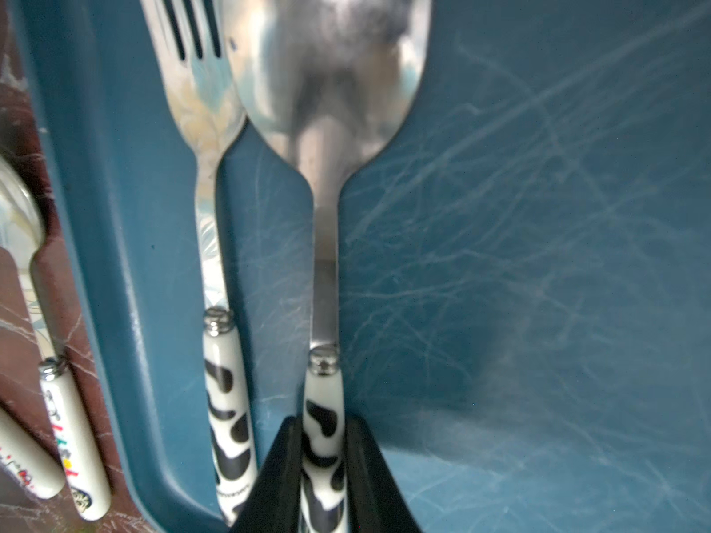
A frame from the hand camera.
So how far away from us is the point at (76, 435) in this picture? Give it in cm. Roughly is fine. Roughly 12 centimetres from the viewpoint.
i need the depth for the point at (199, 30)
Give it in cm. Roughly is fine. Close to 6 centimetres.
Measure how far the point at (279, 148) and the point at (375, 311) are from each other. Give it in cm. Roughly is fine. It comes to 5 centimetres.
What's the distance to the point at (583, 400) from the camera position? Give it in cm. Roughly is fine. Somewhere near 8 centimetres.
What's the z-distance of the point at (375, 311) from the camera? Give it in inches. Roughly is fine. The depth is 3 inches.
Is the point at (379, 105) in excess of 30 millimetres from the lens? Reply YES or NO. YES.
